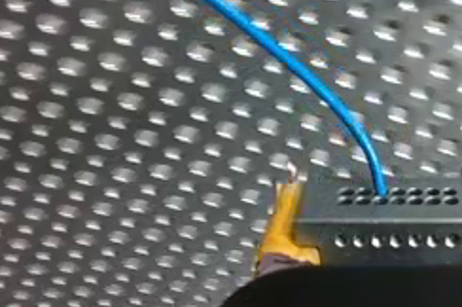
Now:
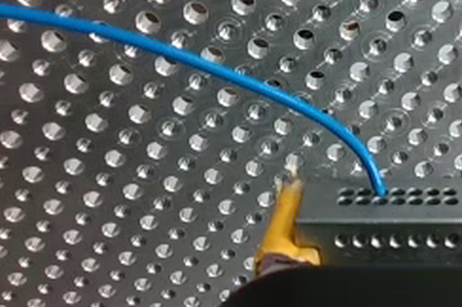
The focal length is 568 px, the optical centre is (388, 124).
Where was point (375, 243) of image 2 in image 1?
moved
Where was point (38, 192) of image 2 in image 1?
[302, 104]
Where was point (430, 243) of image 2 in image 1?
moved
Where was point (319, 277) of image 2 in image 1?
on the gripper
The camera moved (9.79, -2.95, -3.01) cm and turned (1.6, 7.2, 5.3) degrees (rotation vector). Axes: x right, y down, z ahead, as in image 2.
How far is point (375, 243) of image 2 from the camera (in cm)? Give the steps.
In image 1: it moved, so can't triangulate
Depth by eye ~ 11.4 cm
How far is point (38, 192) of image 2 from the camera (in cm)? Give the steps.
In image 1: (302, 104)
Lens distortion: small
Without the rotation = (302, 104) rotated by (-1.6, -7.2, -5.3) degrees = (227, 131)
Shift in x = 227 - 38 = 189 px
Pixels from centre = 227 - 388 = -161 px
Depth = (focal length * move right - pixels from centre * move ahead) / shift = (568 * 9.79 - (-161) * (-3.01)) / 189 = (5560.72 - 484.61) / 189 = 5076.11 / 189 = 26.9 cm
